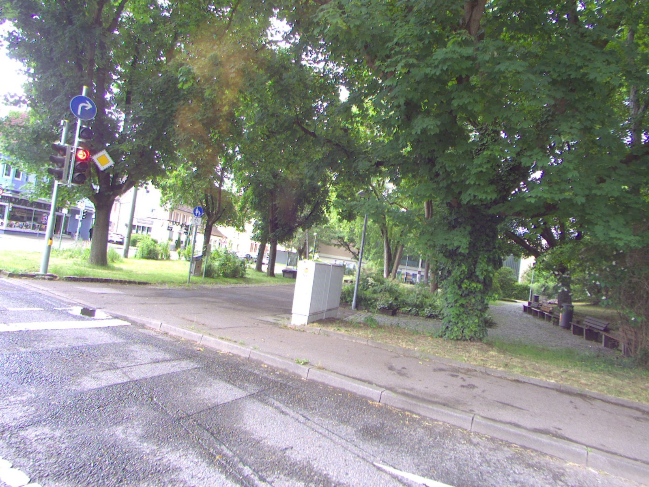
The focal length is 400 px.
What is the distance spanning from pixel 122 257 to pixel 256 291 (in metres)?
10.8

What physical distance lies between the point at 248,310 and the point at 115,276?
5734 mm

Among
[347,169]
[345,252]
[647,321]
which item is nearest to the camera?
[647,321]

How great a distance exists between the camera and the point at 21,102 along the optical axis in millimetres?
14719

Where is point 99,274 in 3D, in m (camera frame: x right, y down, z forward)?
(-7.43, 0.99, 13.39)

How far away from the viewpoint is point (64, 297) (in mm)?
8426

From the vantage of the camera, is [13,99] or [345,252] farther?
[345,252]

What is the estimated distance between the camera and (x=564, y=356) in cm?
852

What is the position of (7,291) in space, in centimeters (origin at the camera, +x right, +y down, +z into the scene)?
(-652, 96, 836)

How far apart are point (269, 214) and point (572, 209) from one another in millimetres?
23027

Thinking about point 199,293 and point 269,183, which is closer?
point 199,293

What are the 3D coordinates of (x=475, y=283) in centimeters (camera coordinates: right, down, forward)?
(320, 81, 839)

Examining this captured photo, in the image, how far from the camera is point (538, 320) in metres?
20.3

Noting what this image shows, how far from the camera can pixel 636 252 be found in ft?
21.8

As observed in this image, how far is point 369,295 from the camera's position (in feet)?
48.1

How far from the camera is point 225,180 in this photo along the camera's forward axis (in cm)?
3466

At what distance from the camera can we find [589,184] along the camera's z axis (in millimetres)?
5959

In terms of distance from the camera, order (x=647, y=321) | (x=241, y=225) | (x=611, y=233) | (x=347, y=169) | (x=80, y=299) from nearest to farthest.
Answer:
1. (x=611, y=233)
2. (x=647, y=321)
3. (x=80, y=299)
4. (x=347, y=169)
5. (x=241, y=225)

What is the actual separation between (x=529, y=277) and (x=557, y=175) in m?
63.2

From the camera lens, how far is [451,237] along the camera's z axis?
7.75m

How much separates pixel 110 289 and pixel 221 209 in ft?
74.7

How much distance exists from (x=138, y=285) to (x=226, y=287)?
13.8 ft
